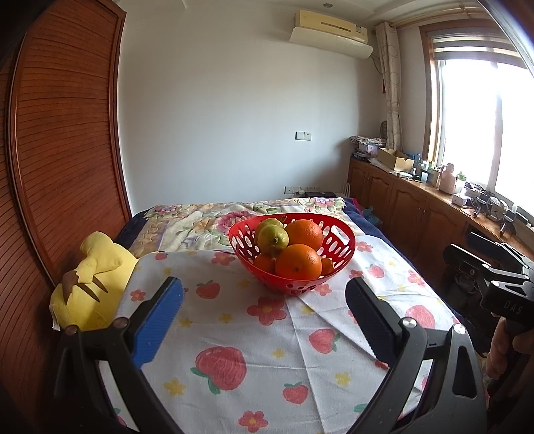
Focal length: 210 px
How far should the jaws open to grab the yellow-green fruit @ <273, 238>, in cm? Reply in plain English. The physical width of the yellow-green fruit @ <273, 238> comes out to 5.5 cm.
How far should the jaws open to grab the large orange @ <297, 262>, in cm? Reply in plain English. The physical width of the large orange @ <297, 262> comes out to 7.4 cm.
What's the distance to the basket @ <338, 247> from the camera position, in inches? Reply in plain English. Looking through the camera, the basket @ <338, 247> is about 16.3 in away.
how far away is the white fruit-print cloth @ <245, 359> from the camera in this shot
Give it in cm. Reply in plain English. From the lens, the white fruit-print cloth @ <245, 359> is about 25.1 cm away.
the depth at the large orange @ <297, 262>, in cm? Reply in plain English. The depth of the large orange @ <297, 262> is 31.6 cm.
